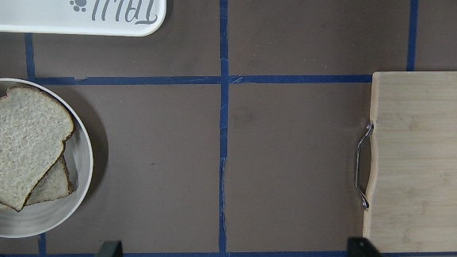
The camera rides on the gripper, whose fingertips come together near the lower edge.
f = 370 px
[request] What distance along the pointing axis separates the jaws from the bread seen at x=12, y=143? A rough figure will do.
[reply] Roughly 28 cm
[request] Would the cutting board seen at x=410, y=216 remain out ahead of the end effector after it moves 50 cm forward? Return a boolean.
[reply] False
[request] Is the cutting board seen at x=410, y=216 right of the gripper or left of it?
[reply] Right
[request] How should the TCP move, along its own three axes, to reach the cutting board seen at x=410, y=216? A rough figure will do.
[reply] Right by 26 cm; down by 11 cm; forward by 31 cm
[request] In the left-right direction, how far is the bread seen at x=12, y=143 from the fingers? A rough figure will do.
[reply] Left by 24 cm
